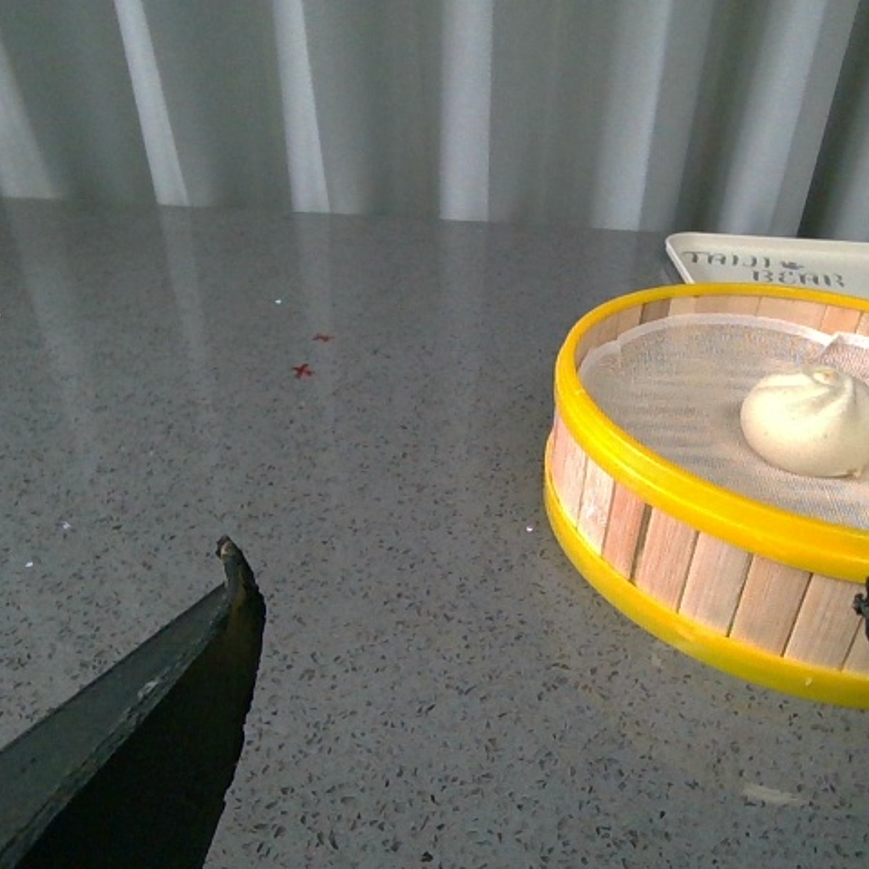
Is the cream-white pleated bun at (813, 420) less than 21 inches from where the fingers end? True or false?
true
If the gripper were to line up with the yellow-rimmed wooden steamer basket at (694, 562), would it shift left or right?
right
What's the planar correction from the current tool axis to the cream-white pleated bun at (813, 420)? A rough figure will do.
0.12 metres right, then 0.07 metres down
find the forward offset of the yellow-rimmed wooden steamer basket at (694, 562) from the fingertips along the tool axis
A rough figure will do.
about 0.11 metres
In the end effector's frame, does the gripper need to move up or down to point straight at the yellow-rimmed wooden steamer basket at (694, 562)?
down
